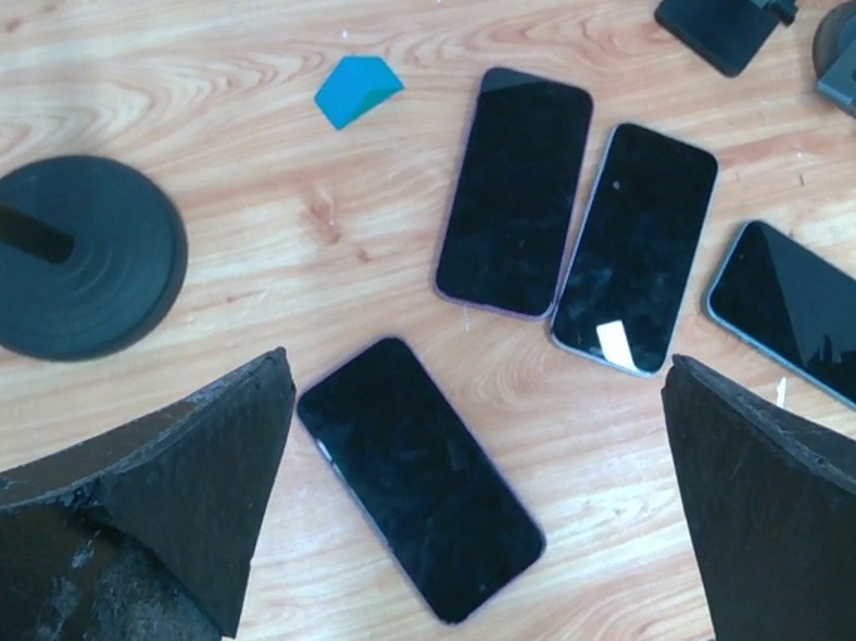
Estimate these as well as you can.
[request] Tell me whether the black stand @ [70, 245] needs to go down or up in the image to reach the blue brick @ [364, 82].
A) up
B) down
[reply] A)
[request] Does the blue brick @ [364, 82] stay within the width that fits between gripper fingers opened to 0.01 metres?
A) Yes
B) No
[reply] B)
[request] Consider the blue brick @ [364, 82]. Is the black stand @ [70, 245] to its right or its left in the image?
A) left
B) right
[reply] A)
